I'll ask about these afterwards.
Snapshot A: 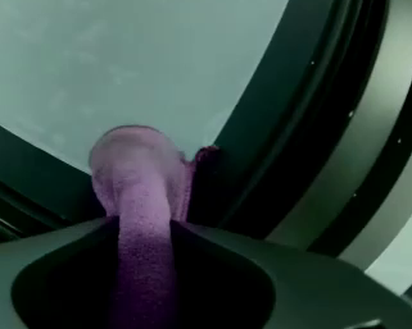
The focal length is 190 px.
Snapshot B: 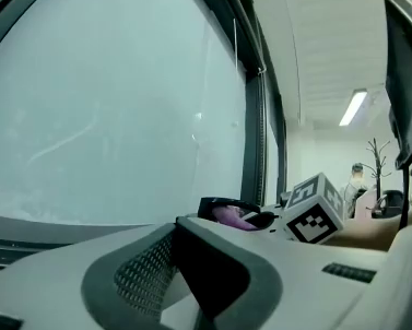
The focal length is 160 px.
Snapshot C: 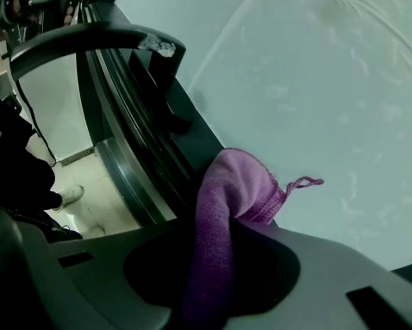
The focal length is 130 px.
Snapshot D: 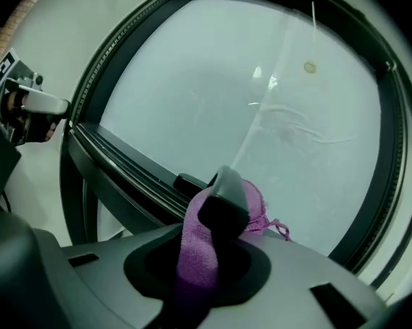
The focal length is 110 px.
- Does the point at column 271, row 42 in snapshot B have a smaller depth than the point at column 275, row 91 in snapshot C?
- No
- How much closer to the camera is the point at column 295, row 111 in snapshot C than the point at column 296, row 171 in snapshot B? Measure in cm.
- 255.4 cm
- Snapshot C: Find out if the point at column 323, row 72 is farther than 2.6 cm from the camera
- Yes
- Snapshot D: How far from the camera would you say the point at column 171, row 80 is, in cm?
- 19.9 cm
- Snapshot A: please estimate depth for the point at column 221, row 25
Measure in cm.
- 11.1 cm
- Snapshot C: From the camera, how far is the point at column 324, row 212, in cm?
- 10.0 cm
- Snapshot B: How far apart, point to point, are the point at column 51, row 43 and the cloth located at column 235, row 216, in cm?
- 39.1 cm
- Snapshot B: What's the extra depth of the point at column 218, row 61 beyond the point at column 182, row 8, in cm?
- 19.0 cm
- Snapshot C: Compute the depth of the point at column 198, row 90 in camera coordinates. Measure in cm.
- 13.7 cm
